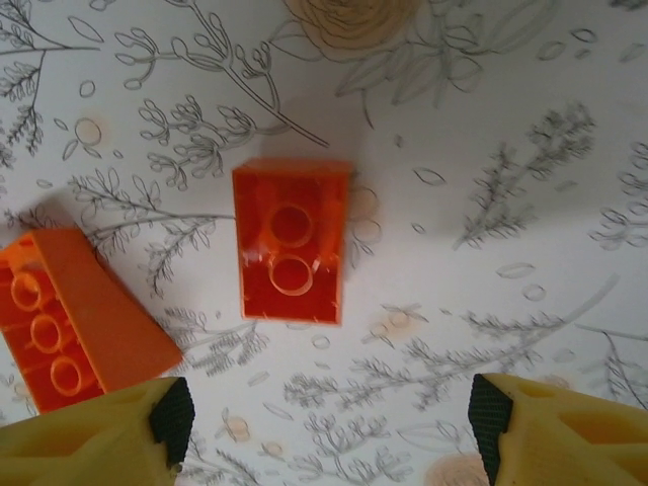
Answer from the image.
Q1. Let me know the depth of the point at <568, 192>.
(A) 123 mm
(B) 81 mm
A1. (A)

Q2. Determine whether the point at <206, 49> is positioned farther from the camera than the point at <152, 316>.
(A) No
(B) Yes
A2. (A)

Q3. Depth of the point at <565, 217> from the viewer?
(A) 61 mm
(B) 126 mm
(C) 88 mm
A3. (B)

